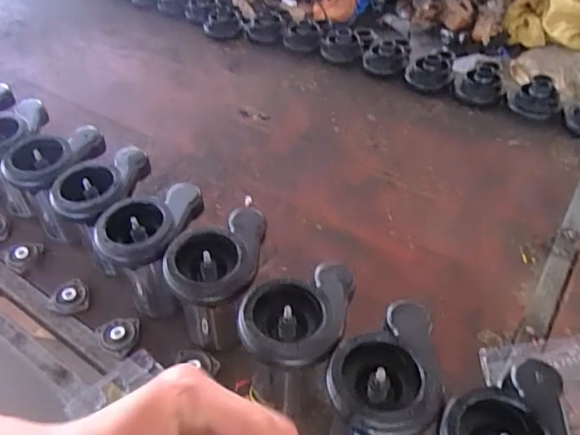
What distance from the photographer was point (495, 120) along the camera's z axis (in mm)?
1202

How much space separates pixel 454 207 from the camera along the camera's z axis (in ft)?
3.241

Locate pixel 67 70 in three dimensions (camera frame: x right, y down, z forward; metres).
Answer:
(-0.656, -0.435, 1.390)

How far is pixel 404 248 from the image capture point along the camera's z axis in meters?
0.928

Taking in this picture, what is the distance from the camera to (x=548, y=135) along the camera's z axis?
1.141 meters

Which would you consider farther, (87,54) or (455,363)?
(87,54)

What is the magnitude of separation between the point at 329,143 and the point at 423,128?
0.779ft

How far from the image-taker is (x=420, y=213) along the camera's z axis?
982 millimetres

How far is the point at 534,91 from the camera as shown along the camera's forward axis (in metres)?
1.193

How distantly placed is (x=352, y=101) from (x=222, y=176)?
1.344ft

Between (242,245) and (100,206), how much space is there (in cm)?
23.7

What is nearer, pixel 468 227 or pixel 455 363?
pixel 455 363

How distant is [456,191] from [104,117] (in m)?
0.875

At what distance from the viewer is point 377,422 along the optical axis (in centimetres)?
49.6

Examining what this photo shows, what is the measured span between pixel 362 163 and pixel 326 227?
0.205m

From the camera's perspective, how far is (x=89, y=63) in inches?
55.20

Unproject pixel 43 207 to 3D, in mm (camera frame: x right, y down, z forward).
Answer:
(-466, -18, 887)

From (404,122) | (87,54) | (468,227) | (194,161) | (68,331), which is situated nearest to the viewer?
(68,331)

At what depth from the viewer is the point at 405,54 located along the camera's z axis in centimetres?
132.5

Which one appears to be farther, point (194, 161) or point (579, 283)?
point (194, 161)

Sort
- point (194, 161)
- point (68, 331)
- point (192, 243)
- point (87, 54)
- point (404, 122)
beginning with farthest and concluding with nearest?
1. point (87, 54)
2. point (404, 122)
3. point (194, 161)
4. point (68, 331)
5. point (192, 243)

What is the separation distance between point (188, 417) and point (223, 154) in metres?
0.884

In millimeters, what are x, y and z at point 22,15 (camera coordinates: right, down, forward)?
(-955, -723, 1675)
